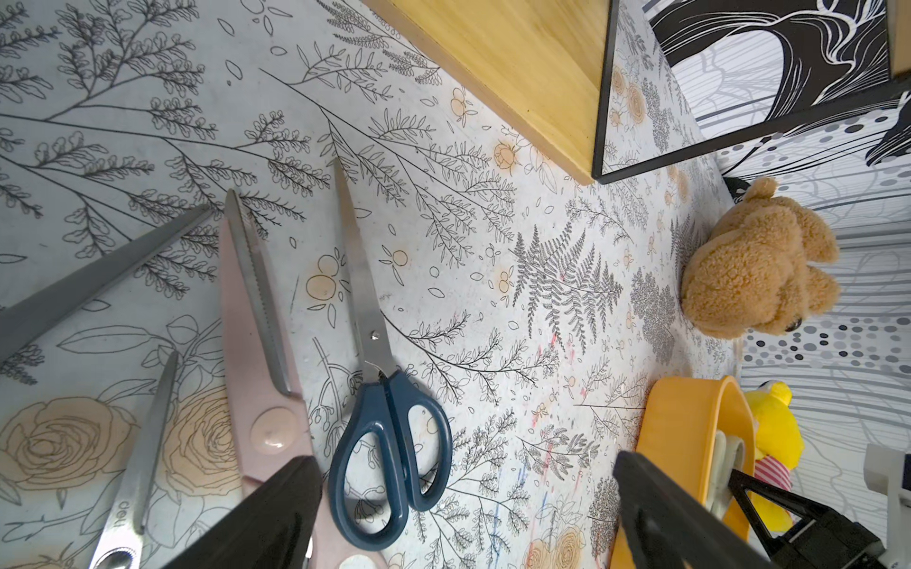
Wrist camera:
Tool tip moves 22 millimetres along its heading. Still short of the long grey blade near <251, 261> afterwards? yes
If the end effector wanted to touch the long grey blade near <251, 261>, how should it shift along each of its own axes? left 81 millimetres, up 40 millimetres and forward 53 millimetres
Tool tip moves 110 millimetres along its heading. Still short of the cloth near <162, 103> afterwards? no
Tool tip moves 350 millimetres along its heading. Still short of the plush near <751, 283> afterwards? no
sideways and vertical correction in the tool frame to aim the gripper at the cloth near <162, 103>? left 106 millimetres and up 91 millimetres
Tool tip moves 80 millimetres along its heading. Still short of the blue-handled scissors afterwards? no
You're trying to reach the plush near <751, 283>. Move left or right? right
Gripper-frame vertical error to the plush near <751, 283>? down 65 millimetres
